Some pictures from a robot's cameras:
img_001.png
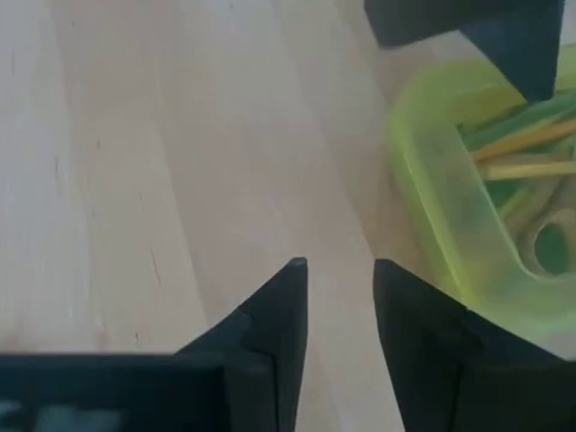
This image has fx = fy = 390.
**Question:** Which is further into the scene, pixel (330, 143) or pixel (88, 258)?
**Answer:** Pixel (330, 143).

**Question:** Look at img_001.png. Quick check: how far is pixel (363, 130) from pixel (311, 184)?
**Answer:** About 5.1 cm.

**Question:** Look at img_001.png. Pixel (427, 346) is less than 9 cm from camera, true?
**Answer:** Yes.

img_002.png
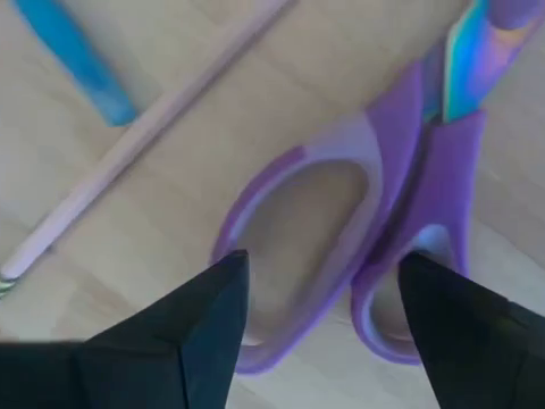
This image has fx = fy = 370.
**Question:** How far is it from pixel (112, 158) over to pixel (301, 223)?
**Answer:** About 5.8 cm.

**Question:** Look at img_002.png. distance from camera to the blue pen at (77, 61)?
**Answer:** About 9.9 cm.

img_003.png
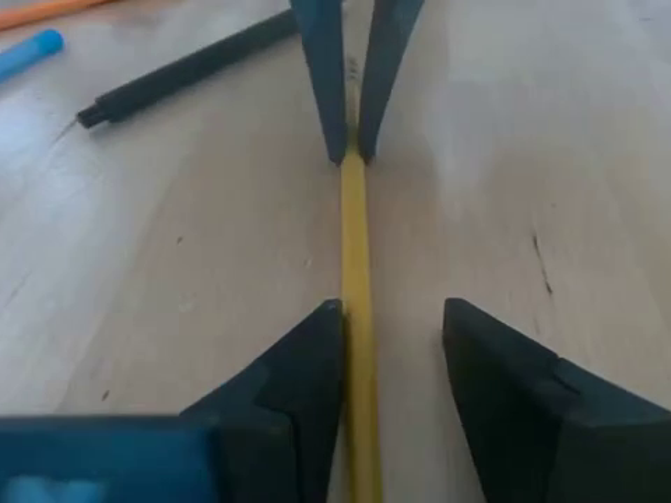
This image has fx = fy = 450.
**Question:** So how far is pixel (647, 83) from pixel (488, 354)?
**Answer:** About 10.9 cm.

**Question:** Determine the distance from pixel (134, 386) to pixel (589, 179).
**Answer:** About 10.5 cm.

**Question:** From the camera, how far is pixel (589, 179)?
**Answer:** About 10.2 cm.

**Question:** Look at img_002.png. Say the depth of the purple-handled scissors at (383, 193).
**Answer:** About 8.6 cm.

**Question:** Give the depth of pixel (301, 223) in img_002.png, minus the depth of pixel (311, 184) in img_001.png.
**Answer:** -12.2 cm.

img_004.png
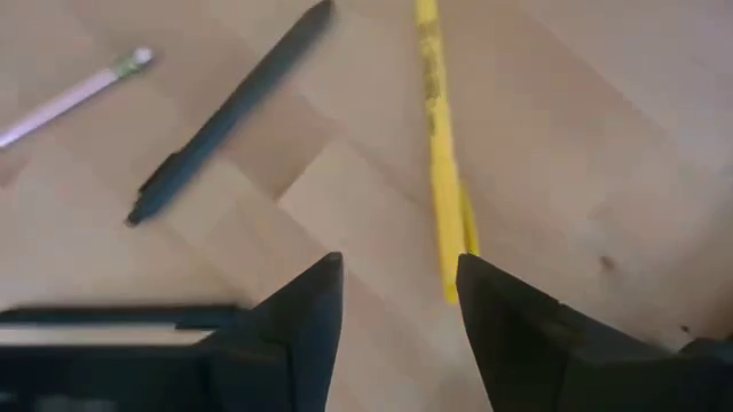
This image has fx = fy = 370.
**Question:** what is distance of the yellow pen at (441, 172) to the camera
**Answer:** About 15.8 cm.

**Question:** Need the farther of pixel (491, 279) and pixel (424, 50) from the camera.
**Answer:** Pixel (424, 50).

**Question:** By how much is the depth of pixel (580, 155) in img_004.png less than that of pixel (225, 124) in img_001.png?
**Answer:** 7.6 cm.

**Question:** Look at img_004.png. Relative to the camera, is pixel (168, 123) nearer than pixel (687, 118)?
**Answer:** No.

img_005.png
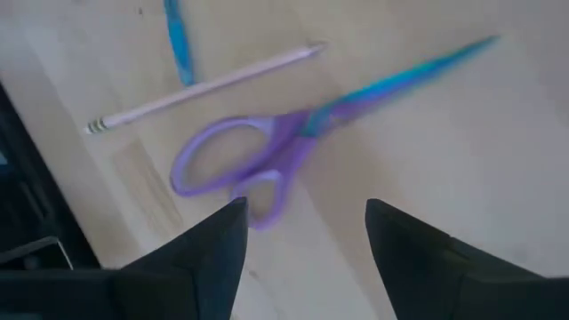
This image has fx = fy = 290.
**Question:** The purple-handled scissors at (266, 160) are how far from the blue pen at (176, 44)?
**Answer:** About 9.8 cm.

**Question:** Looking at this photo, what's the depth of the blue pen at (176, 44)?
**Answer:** About 18.8 cm.

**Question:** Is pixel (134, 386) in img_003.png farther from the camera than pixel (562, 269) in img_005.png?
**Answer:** No.

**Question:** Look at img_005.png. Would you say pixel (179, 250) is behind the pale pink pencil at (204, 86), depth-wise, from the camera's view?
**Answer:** No.

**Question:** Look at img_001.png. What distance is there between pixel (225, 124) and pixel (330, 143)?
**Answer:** About 6.5 cm.

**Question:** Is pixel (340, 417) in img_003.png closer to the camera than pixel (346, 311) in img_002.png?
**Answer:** Yes.

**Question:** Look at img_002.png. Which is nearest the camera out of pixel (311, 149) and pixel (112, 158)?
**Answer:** Pixel (311, 149).

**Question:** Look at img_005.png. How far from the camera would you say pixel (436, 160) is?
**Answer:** About 15.9 cm.

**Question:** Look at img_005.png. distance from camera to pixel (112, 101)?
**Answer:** About 20.7 cm.

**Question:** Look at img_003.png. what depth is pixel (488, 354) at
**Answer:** About 6.2 cm.

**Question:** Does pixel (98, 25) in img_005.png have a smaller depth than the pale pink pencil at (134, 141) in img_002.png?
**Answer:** No.

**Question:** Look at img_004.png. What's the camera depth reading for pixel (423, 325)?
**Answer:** About 16.8 cm.

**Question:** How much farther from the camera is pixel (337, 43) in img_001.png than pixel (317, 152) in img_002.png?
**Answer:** 17.4 cm.

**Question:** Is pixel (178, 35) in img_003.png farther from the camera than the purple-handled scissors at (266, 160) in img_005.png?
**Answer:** No.

